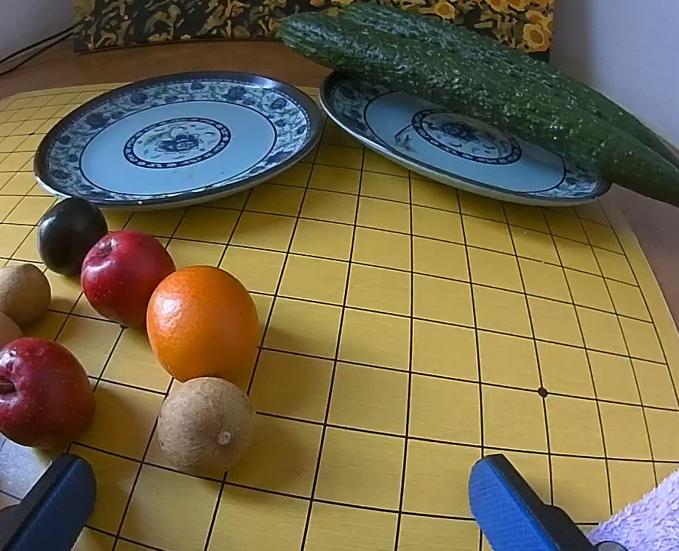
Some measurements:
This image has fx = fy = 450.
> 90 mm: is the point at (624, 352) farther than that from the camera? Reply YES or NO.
YES
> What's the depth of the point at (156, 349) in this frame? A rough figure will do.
111 mm
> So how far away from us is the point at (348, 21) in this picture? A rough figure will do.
245 mm
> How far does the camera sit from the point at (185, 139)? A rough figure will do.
217 mm
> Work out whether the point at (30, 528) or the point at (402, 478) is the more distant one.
the point at (402, 478)
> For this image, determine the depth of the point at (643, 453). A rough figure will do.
121 mm
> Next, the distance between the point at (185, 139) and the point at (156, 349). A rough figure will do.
144 mm
